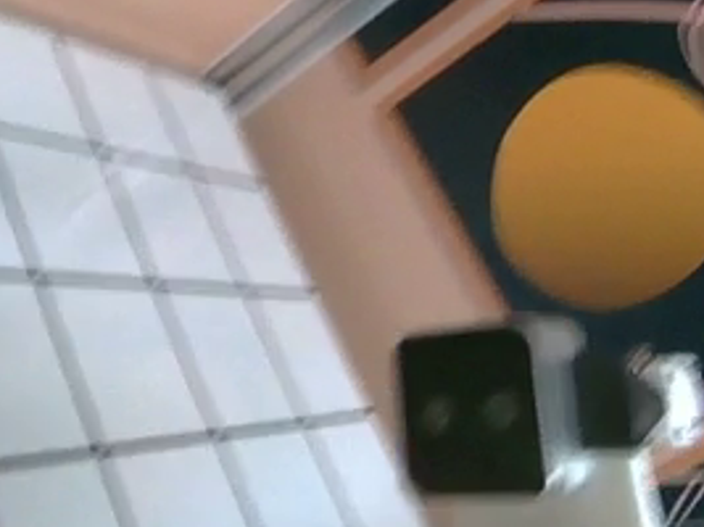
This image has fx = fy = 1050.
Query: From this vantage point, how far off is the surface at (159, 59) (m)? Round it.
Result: 0.82
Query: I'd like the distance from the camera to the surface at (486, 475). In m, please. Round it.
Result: 0.25
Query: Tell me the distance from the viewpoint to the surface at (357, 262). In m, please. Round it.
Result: 0.86
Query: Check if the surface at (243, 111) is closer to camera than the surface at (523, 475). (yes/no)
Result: No.
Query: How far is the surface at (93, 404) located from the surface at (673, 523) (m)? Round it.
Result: 0.42
